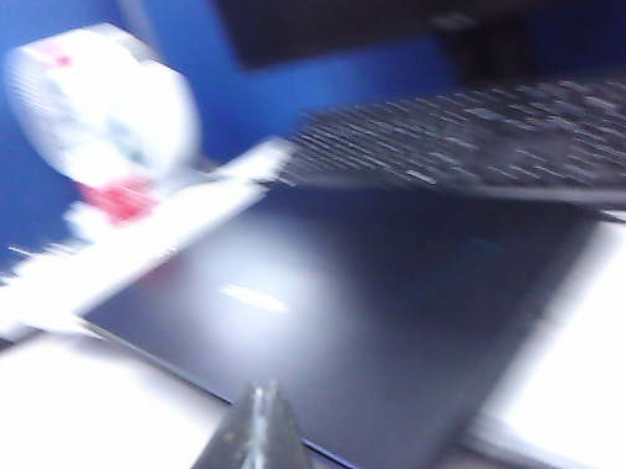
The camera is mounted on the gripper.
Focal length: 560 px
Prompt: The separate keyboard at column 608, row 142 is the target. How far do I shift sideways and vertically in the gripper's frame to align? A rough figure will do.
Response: 22 cm to the right / 12 cm down

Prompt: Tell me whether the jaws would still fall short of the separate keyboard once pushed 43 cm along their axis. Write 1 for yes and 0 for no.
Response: 0

